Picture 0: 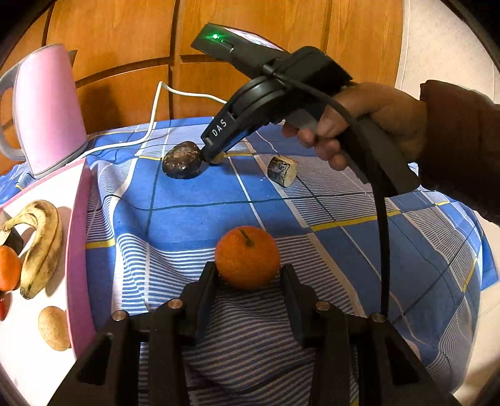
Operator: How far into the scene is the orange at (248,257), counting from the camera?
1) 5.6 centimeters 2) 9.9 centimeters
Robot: 2)
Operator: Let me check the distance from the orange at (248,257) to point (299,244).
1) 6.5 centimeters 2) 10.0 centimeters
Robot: 1)
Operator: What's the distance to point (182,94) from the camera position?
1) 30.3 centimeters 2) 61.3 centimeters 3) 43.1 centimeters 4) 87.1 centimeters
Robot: 1)
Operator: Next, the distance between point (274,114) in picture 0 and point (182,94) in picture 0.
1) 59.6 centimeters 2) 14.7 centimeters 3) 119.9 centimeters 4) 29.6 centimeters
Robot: 4)
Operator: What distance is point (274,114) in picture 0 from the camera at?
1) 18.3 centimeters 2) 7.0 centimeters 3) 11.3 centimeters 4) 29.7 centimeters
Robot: 3)
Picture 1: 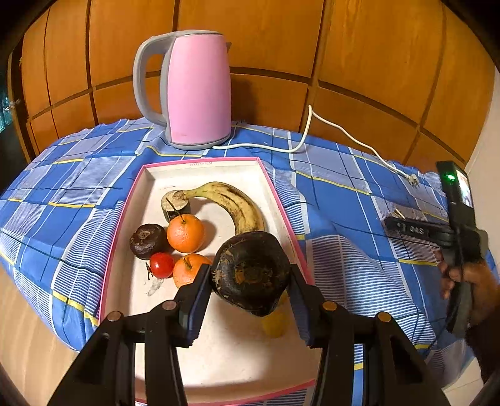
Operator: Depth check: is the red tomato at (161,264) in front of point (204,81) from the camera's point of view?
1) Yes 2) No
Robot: 1)
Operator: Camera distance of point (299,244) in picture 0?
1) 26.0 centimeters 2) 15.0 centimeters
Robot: 2)
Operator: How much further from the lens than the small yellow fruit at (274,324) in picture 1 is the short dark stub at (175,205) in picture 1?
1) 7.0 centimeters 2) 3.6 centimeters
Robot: 1)
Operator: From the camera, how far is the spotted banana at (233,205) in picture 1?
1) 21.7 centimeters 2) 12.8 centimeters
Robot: 1)
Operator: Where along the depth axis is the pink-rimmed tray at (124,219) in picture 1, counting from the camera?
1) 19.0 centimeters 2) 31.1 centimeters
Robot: 1)
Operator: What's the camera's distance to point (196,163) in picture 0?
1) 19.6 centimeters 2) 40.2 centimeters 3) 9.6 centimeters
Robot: 1)
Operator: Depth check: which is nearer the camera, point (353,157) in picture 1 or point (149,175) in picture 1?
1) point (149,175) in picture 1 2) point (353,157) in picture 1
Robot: 1)
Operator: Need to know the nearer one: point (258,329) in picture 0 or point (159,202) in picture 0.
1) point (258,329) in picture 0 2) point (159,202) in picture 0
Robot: 1)
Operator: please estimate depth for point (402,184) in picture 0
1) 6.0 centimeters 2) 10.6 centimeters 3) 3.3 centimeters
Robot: 2)
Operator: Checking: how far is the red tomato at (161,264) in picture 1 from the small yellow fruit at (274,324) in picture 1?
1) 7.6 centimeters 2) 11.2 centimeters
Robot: 2)
